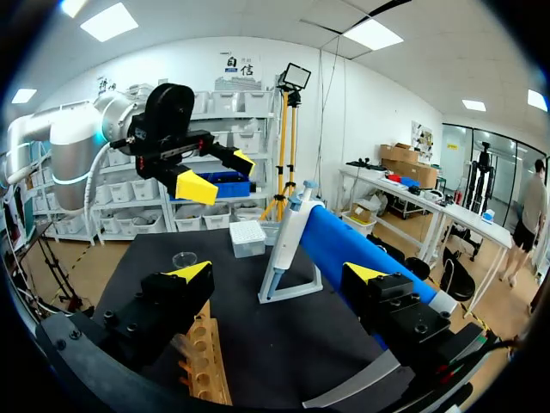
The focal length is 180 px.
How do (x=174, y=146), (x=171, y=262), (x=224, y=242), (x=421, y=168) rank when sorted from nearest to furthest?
(x=174, y=146) < (x=171, y=262) < (x=224, y=242) < (x=421, y=168)

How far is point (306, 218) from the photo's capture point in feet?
0.839

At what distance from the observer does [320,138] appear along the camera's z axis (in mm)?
2480

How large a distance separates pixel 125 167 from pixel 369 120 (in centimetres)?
358.8

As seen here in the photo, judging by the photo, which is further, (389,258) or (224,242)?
(224,242)

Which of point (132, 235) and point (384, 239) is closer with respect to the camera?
point (132, 235)

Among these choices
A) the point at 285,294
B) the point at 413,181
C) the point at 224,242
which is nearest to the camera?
the point at 285,294

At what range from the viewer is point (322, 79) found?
2.180 m

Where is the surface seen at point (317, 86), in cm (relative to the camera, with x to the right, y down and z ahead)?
(56.3, -165.6, 220.3)

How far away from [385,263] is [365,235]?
2.155 meters

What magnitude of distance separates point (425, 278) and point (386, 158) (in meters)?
2.265

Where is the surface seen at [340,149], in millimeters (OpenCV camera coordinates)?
(971, -812, 2641)

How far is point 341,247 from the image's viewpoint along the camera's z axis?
7.47 inches

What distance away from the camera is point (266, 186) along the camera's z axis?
2.183 metres

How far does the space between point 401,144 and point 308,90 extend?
2.154 meters

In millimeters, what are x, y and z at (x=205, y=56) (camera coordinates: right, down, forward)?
(-934, -1858, 1632)

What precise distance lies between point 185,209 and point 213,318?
192.6cm

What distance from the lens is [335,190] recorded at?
2.858 m

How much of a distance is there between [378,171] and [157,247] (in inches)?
85.24

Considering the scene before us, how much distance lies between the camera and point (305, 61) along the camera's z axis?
2.018m

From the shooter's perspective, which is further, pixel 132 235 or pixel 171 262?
pixel 132 235

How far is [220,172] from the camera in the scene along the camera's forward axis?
218.4 centimetres

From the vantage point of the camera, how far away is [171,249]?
55.0 cm
